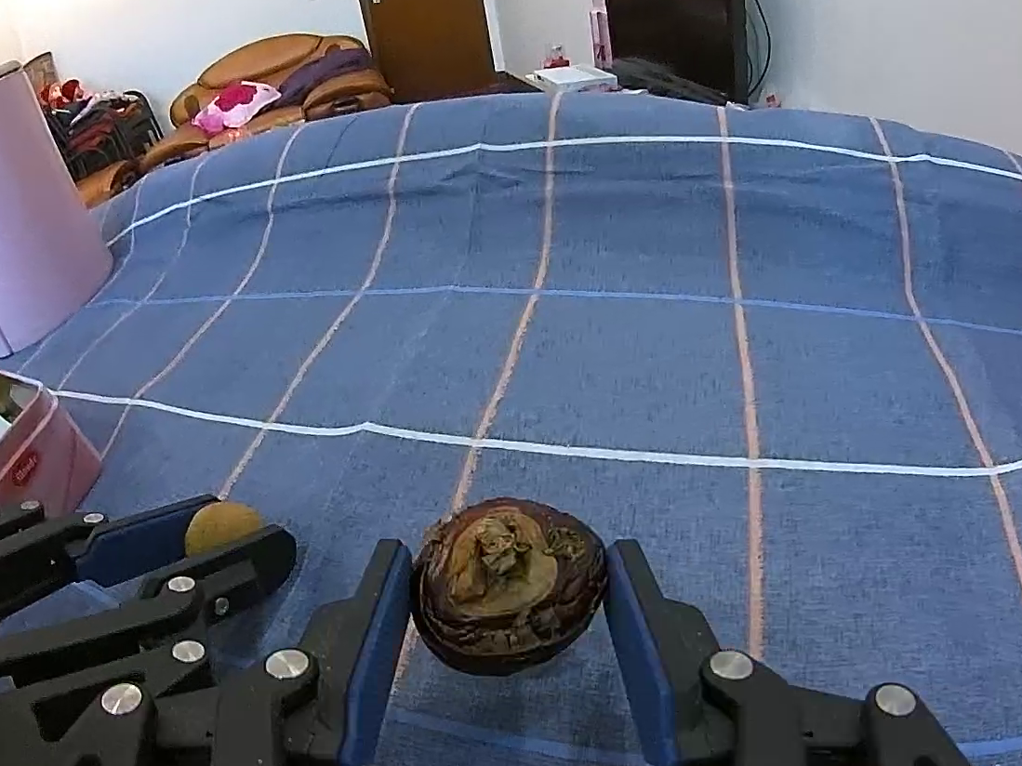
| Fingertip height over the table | 2.3 cm. |
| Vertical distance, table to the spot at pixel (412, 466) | 0.0 cm. |
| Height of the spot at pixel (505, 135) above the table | 4.9 cm. |
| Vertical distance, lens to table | 13.7 cm. |
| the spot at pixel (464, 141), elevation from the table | 4.8 cm. |
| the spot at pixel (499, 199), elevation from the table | 2.3 cm. |
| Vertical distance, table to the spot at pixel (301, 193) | 3.2 cm. |
